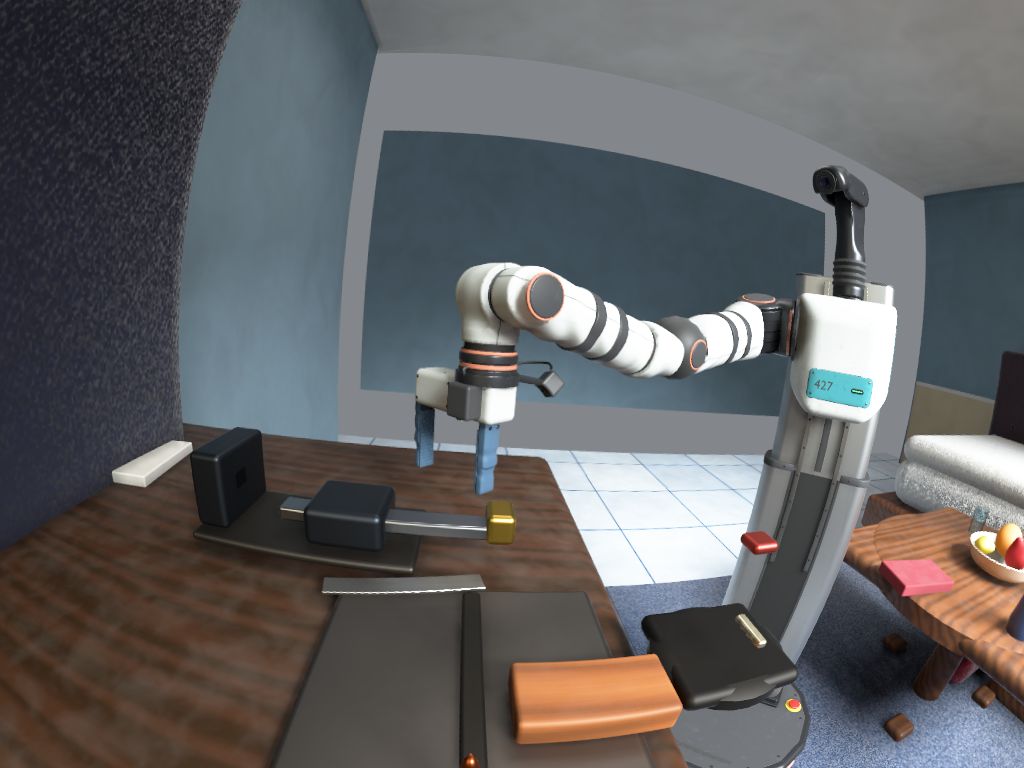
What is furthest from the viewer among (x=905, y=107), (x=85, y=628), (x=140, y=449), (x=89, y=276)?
(x=905, y=107)

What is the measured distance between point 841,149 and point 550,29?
10.043ft

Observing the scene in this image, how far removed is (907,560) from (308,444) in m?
1.651

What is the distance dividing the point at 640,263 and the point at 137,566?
5.723 metres

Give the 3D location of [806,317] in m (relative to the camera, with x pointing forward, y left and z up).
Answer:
(0.603, -0.489, 0.110)

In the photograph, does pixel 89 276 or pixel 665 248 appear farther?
pixel 665 248

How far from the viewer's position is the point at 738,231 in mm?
5377

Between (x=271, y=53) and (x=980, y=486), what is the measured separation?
3965 millimetres

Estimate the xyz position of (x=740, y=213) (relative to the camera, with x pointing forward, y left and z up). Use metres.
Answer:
(5.333, -3.285, 2.451)

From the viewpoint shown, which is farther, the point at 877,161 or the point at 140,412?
the point at 877,161

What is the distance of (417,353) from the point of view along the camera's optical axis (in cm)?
533.4

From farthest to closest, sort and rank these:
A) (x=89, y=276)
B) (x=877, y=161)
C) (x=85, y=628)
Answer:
(x=877, y=161) > (x=89, y=276) > (x=85, y=628)

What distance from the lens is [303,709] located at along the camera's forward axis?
9.58 inches

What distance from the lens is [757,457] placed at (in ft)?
12.301

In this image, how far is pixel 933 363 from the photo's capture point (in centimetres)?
320.4

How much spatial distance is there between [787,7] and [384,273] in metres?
4.917

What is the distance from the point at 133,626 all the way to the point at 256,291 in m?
1.685

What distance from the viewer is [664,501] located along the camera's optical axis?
268.1 cm

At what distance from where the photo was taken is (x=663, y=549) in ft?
6.753

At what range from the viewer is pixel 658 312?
548.7 cm

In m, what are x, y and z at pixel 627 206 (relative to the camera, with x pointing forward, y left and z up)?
(5.214, -1.505, 2.313)

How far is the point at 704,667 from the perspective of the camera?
30.1 centimetres

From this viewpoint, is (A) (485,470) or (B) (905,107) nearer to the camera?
(A) (485,470)
